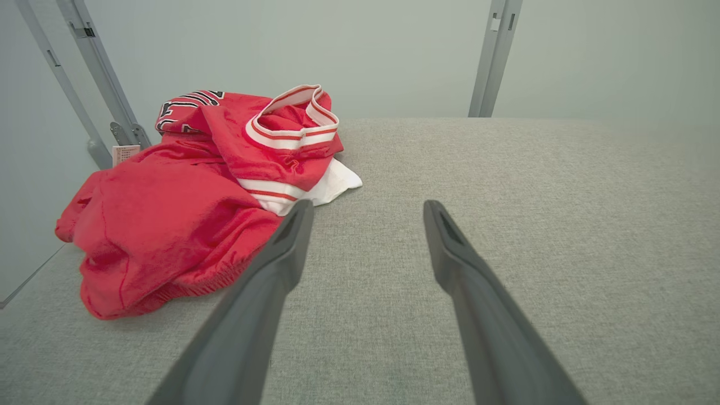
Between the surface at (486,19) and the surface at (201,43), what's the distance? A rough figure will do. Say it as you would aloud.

sixty-six centimetres

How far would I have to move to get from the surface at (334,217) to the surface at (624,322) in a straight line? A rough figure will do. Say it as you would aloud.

twenty-two centimetres

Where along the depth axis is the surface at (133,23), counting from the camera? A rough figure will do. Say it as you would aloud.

fifty-eight centimetres

